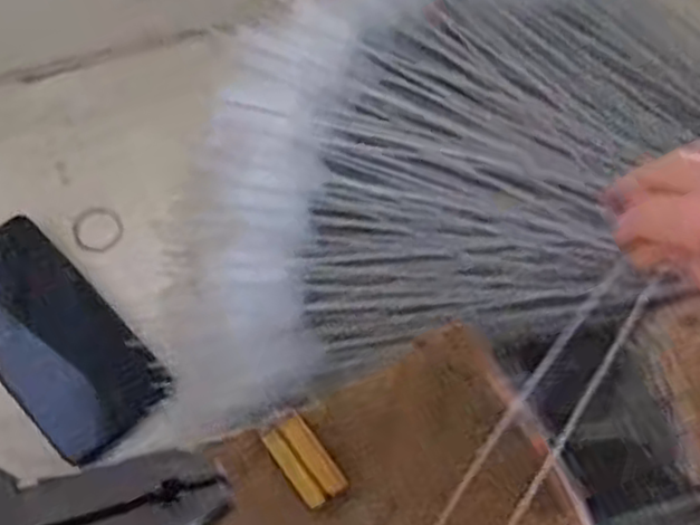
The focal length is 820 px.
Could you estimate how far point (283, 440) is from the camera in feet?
1.392

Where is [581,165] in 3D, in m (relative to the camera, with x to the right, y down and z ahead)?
(0.145, -0.061, 0.513)

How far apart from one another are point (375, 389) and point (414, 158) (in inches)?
5.64

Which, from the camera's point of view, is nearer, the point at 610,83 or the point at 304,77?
the point at 304,77

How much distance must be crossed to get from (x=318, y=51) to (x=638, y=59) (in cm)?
22.6

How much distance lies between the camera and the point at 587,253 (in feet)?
1.578

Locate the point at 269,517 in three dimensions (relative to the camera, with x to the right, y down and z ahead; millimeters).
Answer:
(-40, 128, 411)

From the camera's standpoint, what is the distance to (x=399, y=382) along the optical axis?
0.439 meters

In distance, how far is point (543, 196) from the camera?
1.637 feet

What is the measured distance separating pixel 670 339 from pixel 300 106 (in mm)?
245

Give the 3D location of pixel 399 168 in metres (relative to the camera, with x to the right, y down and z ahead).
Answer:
(0.029, -0.056, 0.486)

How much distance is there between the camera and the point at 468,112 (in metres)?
0.515

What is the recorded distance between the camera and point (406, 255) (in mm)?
467

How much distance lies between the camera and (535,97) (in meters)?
0.530

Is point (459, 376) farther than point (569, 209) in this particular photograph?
No

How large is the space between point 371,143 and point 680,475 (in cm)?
25.2

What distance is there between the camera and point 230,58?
47.6 cm

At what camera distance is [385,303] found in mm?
457

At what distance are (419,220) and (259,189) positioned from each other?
0.095 metres

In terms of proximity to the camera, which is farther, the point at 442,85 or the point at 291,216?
the point at 442,85

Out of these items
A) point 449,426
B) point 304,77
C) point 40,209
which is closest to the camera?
point 449,426

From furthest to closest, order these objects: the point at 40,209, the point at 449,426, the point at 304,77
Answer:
the point at 40,209, the point at 304,77, the point at 449,426

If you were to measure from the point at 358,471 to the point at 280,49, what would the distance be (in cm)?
24.6
